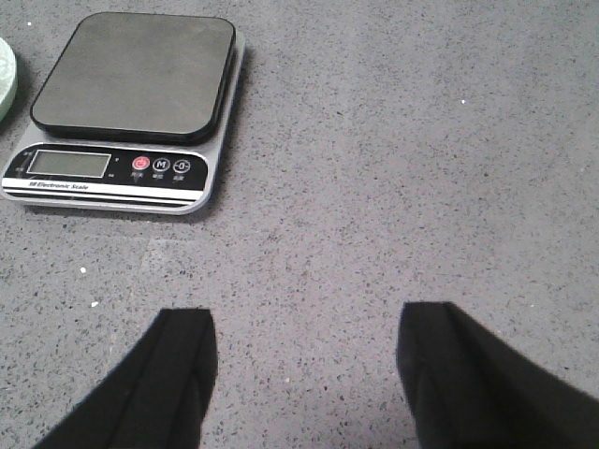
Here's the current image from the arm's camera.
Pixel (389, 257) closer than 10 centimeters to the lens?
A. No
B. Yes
A
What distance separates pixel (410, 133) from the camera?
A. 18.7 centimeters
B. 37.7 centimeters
B
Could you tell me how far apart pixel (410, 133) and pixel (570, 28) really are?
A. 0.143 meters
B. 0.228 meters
B
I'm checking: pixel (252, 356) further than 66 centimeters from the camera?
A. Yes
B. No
B
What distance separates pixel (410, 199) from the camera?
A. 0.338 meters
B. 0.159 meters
A
